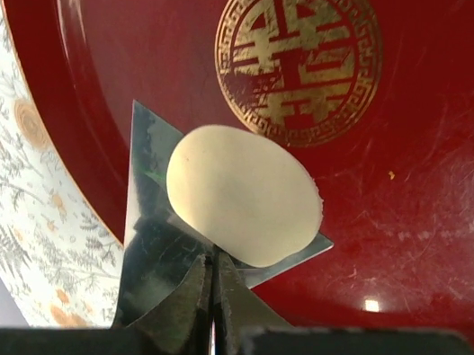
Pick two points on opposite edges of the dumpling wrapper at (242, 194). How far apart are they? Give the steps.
True span ≈ 4.1 cm
Endpoints: (210, 240), (278, 145)
Span in the image = sqrt((278 - 210)^2 + (240 - 145)^2) = 117 px
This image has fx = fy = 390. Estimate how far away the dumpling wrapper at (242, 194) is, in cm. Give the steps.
Depth = focal length * true span / span in the image = 390 * 4.1 / 117 = 13.7 cm
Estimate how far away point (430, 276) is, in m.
0.167
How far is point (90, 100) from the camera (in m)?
0.231
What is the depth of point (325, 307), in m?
0.210
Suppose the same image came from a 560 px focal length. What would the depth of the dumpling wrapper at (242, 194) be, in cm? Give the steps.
Depth = focal length * true span / span in the image = 560 * 4.1 / 117 = 19.6 cm
